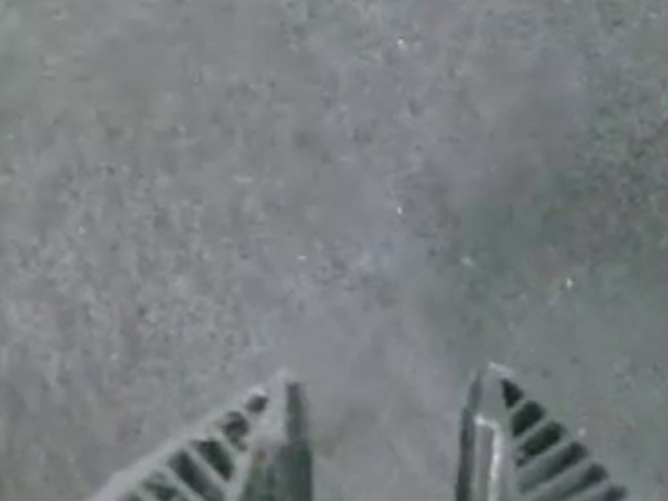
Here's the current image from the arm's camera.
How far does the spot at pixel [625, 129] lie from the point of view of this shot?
about 166 mm
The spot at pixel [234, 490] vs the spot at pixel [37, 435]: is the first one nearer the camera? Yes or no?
yes
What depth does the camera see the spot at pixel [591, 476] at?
about 110 mm
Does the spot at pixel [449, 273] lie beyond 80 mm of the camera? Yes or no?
yes
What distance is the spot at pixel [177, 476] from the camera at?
about 111 mm
